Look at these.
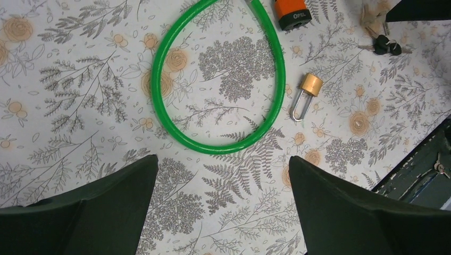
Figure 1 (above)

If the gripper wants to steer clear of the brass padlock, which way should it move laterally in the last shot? left
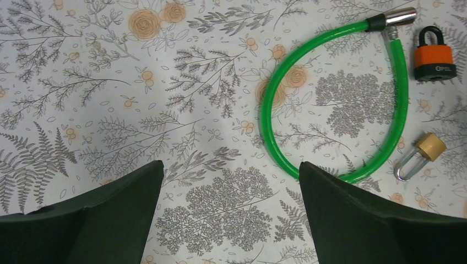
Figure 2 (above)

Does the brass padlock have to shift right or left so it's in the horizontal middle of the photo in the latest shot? left
